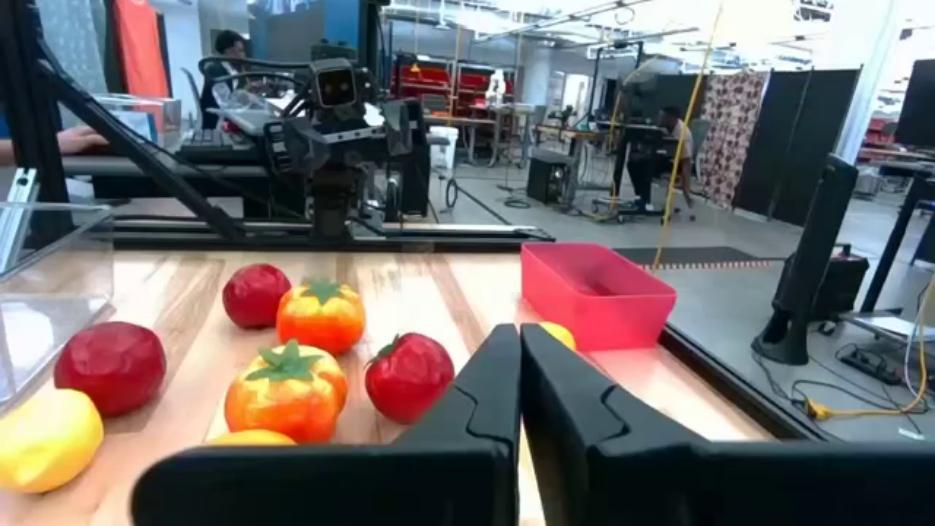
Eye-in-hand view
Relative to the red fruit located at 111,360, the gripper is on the right.
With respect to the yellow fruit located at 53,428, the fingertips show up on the right side of the frame.
